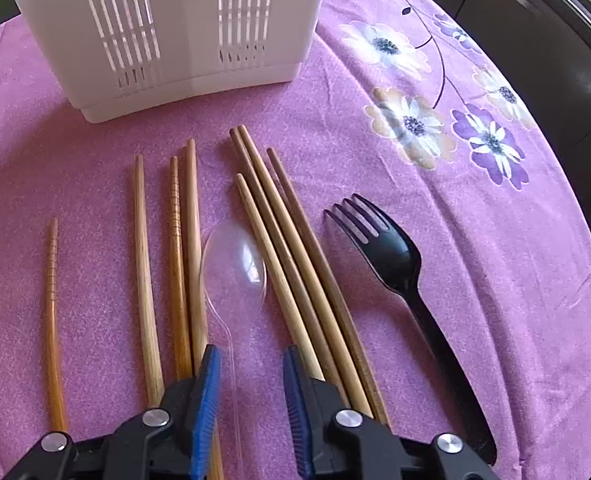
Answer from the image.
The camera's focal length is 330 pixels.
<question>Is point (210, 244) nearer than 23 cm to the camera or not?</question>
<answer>Yes</answer>
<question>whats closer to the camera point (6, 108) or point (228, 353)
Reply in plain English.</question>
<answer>It's point (228, 353).</answer>
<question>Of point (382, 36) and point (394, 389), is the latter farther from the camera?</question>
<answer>No</answer>
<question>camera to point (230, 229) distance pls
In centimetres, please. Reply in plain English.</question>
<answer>15.0 cm.</answer>
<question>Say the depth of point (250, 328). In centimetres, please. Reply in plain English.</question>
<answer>About 13.6 cm.</answer>
